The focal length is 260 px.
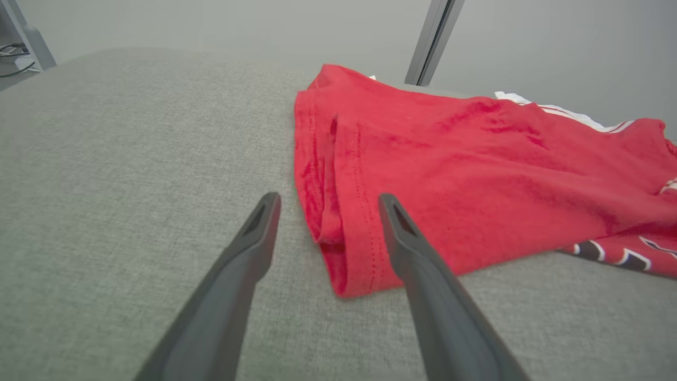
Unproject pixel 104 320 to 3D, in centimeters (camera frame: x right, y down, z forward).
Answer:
(-10.1, 6.0, 10.6)

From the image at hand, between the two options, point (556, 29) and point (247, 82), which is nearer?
point (247, 82)

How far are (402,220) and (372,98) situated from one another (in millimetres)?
190

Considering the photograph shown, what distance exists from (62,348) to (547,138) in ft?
1.192

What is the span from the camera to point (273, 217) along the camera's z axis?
92 mm

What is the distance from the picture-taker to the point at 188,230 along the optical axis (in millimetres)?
140

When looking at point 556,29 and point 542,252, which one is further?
point 556,29

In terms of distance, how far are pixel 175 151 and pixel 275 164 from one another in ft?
0.235

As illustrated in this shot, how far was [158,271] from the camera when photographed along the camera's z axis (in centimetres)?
12.3

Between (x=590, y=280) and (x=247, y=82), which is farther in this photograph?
(x=247, y=82)

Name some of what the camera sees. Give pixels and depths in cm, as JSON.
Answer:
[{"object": "red garment", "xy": [475, 175], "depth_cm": 17.1}]

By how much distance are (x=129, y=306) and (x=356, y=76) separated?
256 mm

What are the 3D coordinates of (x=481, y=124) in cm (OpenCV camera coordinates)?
(13.7, -5.6, 24.4)

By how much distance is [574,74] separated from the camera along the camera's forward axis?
0.574 meters

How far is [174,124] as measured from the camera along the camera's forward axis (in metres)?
0.204

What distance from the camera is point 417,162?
0.184 meters

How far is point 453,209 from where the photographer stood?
0.523 ft

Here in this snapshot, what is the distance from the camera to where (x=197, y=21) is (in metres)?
0.592
